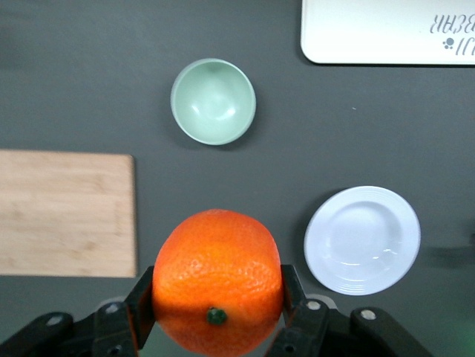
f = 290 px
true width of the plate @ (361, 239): 23.0 cm
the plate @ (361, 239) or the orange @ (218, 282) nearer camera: The orange
